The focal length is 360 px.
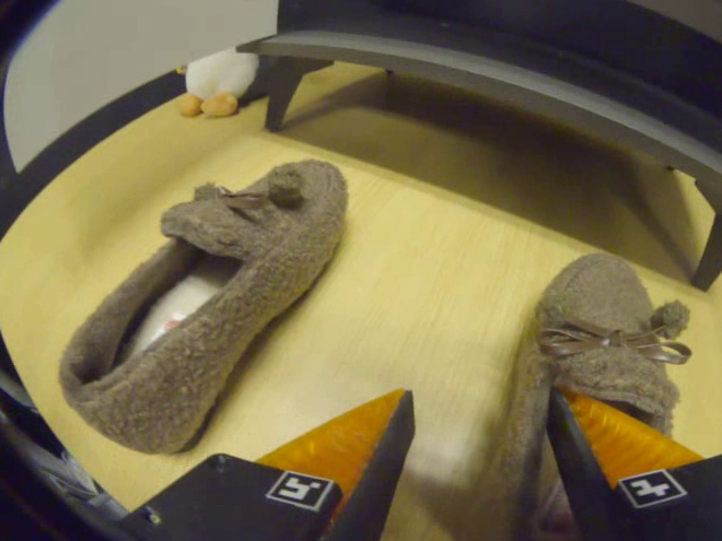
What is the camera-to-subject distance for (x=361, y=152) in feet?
1.04

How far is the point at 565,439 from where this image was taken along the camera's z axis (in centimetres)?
9.4

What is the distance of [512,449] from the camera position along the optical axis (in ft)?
0.37

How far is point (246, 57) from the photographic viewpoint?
1.143 feet

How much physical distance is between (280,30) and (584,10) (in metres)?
0.36

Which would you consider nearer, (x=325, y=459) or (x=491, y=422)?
(x=325, y=459)

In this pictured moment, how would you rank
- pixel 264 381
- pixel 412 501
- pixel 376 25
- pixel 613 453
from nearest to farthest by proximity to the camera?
pixel 613 453
pixel 412 501
pixel 264 381
pixel 376 25

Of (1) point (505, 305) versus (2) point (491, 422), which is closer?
(2) point (491, 422)

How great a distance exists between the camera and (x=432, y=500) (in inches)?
5.39

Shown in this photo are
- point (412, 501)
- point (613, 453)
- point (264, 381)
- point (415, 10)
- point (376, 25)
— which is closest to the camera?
point (613, 453)

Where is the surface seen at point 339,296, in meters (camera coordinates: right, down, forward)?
(-0.014, 0.018, 0.216)

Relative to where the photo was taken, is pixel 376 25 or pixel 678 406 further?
pixel 376 25

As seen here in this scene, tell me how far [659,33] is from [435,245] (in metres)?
0.42

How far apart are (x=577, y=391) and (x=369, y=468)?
0.289ft

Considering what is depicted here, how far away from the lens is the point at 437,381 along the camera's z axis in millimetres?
179

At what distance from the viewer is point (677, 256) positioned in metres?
0.23

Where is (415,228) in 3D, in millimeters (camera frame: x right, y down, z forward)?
(39, -35, 253)

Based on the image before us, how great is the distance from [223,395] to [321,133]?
29.0 cm

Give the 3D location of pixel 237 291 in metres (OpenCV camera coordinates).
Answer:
(-0.058, 0.011, 0.154)

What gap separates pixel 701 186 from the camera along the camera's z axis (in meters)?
0.16

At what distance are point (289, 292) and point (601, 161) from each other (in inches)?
14.92

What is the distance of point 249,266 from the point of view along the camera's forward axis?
0.16 m

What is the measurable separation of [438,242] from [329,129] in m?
0.20
